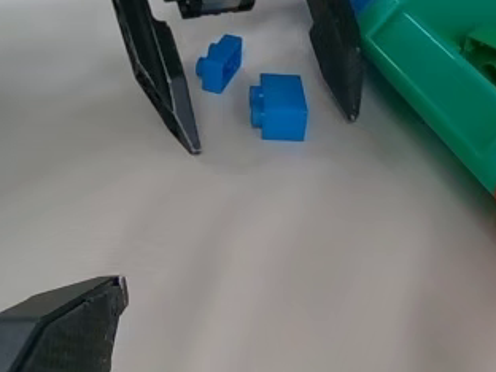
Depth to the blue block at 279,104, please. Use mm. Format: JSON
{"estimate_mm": 270}
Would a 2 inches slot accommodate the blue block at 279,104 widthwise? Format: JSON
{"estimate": true}
